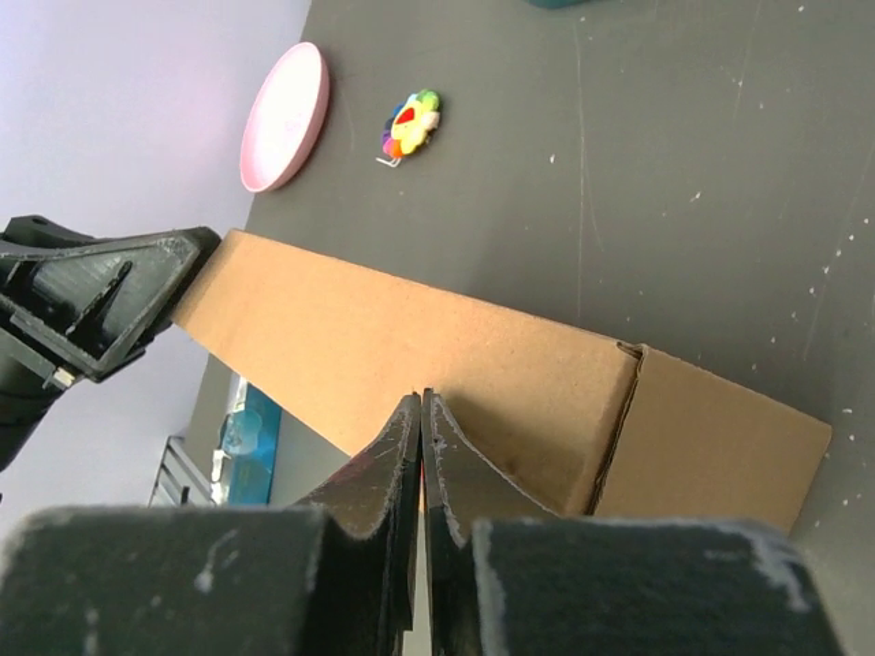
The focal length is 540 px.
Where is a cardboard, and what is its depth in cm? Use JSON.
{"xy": [606, 427], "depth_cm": 11.9}
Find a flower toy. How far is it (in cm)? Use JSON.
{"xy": [414, 119], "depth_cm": 48.1}
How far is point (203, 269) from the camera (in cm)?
29.2
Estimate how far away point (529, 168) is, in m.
0.39
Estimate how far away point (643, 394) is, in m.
0.12
